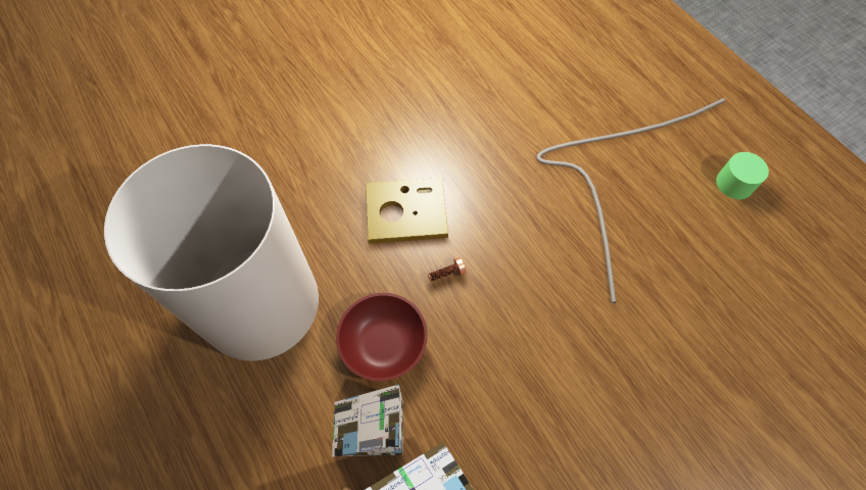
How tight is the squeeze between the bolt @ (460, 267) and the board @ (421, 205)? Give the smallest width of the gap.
Approximately 3.1 centimetres
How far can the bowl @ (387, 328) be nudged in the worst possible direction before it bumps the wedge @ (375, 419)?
Approximately 1.3 centimetres
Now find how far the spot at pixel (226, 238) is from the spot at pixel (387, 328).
Approximately 18.8 centimetres
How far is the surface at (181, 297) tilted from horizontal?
Approximately 90°
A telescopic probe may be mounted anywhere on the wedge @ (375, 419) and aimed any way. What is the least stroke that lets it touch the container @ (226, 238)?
Approximately 7.2 centimetres
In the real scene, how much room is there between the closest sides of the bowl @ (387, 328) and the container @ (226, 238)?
Approximately 3.2 centimetres
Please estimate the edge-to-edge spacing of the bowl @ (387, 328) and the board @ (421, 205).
Approximately 7.1 centimetres
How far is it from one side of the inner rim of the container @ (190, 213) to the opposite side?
Approximately 12.2 centimetres
